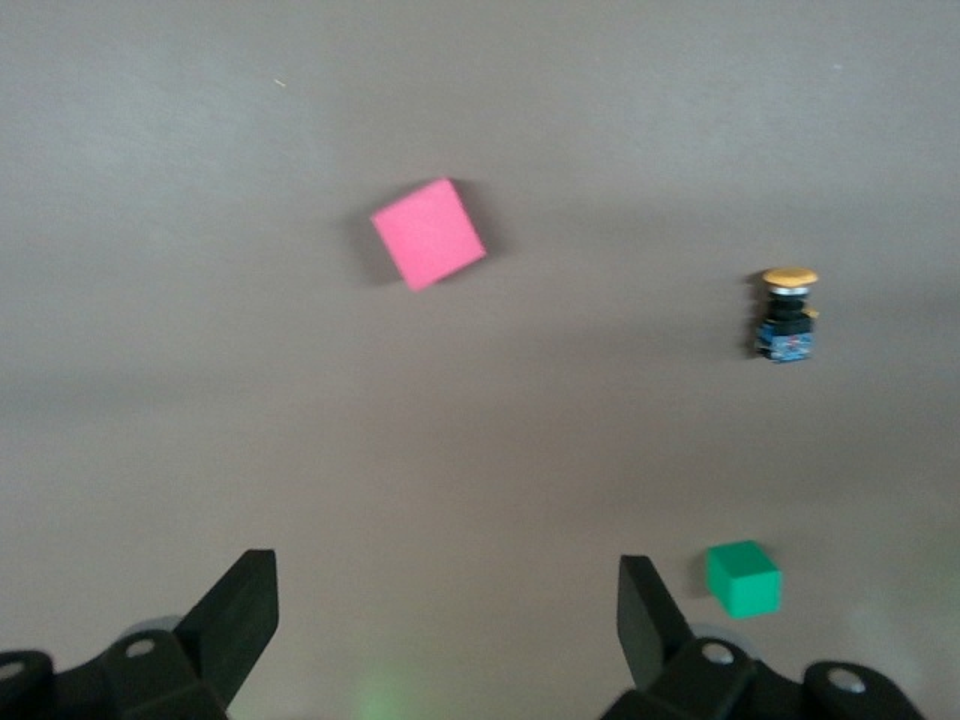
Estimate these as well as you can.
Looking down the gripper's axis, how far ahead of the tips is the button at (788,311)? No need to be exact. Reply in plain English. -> Close to 34 cm.
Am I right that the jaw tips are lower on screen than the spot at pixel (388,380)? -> Yes.
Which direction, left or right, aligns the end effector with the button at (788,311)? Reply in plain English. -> Right, as far as I can tell.
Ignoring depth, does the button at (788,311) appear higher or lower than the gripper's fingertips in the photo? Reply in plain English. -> In the photo, the button at (788,311) appears higher than the gripper's fingertips.
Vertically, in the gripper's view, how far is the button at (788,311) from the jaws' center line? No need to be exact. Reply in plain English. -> Offset is 8 cm up.
